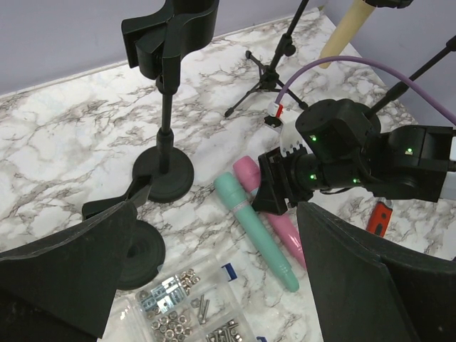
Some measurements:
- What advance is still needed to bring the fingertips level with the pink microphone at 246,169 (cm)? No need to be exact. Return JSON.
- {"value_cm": 25}
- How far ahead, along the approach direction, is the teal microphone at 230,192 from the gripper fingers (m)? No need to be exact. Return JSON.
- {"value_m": 0.21}
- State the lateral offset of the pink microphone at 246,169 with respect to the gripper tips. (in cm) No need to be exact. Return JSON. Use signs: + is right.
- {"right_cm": 4}
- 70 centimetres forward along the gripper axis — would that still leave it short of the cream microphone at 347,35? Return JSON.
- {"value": false}
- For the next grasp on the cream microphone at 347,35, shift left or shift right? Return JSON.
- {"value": "right"}
